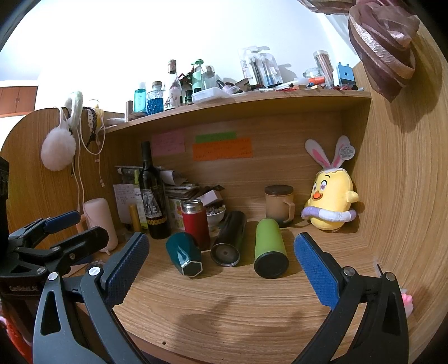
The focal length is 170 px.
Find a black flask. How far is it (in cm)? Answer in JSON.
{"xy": [230, 238], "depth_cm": 36.5}
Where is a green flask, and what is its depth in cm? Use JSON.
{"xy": [269, 248], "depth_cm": 29.8}
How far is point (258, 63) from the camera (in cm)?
43.9
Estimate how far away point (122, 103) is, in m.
0.674
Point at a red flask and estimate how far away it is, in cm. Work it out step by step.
Pixel: (196, 221)
Edge pixels: (184, 227), (207, 223)
Size in pixels = sqrt((207 - 184)^2 + (227 - 223)^2) = 23 px
True size ≈ 6.0 cm
Distance = focal length * true size / size in pixels = 170 * 6.0 / 23 = 44.3 cm
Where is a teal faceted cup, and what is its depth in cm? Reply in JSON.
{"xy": [183, 255], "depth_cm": 31.9}
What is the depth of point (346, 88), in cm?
25.4
